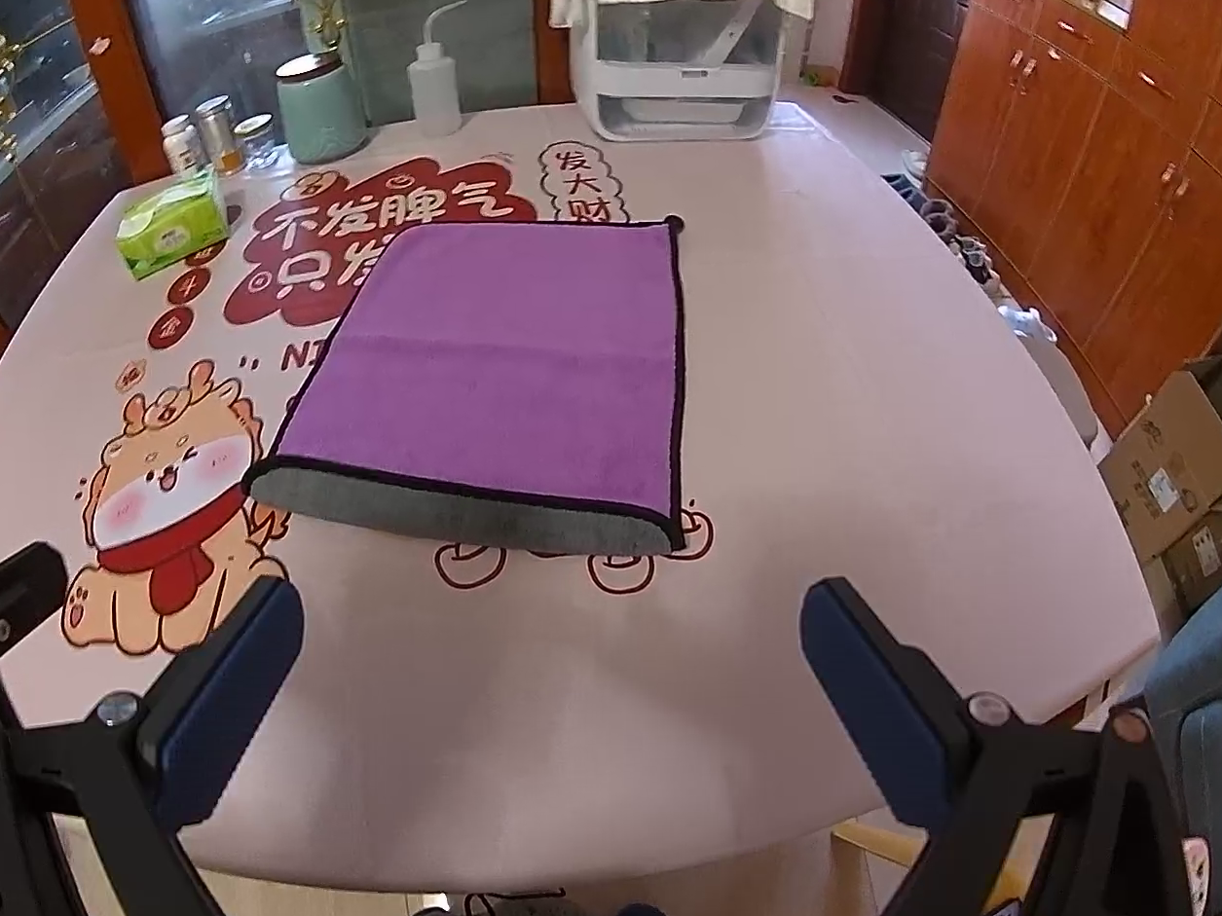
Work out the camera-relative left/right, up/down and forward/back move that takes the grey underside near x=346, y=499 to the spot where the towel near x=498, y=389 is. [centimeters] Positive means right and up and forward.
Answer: (+9.5, +7.4, +7.2)
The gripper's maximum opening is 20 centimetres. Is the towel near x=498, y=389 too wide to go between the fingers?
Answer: Yes.
